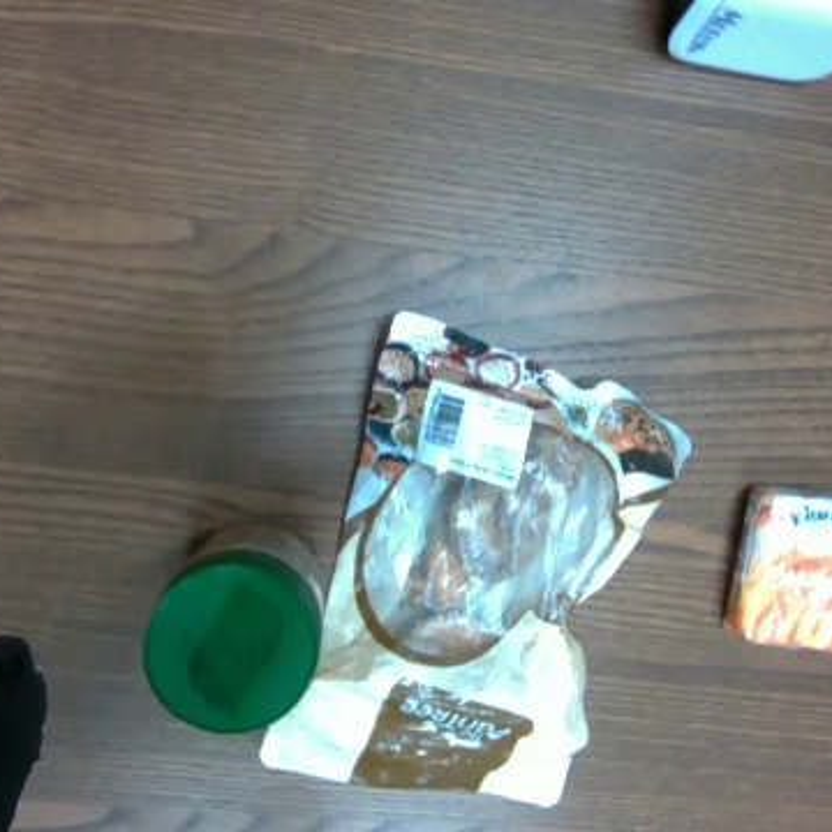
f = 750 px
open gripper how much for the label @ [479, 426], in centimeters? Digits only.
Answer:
4.8
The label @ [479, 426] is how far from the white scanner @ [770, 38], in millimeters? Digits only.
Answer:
225
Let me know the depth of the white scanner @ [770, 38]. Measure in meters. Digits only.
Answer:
0.344
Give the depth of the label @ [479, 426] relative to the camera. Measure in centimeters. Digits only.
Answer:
33.9
